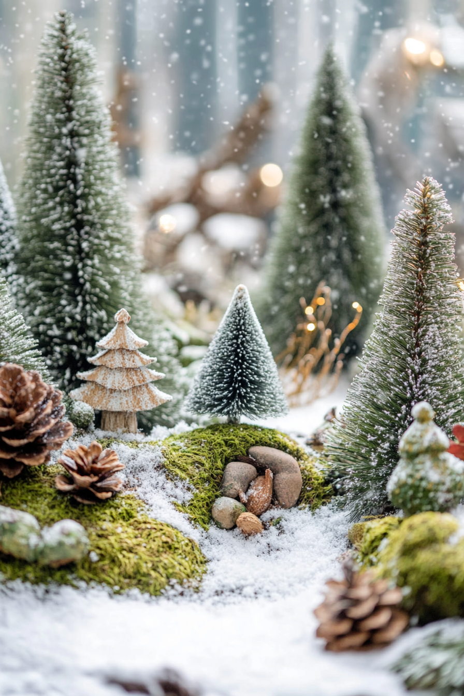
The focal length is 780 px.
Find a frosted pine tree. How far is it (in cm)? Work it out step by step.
Pixel: (77, 220)
Edge pixels: (56, 14), (147, 429)
Apparent size = sqrt((147 - 56)**2 + (429 - 14)**2) = 425 px
True size ~ 33.9 cm
Depth = focal length * true size / apparent size = 780 * 33.9 / 425 = 62.2 cm
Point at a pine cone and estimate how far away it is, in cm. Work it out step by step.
Pixel: (360, 612)
Edge pixels: (316, 617), (405, 612)
Apparent size = sqrt((405 - 316)**2 + (617 - 612)**2) = 89 px
True size ~ 4.6 cm
Depth = focal length * true size / apparent size = 780 * 4.6 / 89 = 40.3 cm
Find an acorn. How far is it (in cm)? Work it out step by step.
Pixel: (259, 494)
Edge pixels: (251, 512), (270, 469)
Apparent size = sqrt((270 - 251)**2 + (512 - 469)**2) = 47 px
True size ~ 3.3 cm
Depth = focal length * true size / apparent size = 780 * 3.3 / 47 = 54.8 cm
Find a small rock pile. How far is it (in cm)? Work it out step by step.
Pixel: (256, 489)
Edge pixels: (216, 524), (292, 457)
Apparent size = sqrt((292 - 216)**2 + (524 - 457)**2) = 101 px
True size ~ 7.2 cm
Depth = focal length * true size / apparent size = 780 * 7.2 / 101 = 55.6 cm
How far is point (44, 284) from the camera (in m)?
0.622
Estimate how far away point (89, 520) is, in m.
0.485
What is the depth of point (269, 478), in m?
0.555
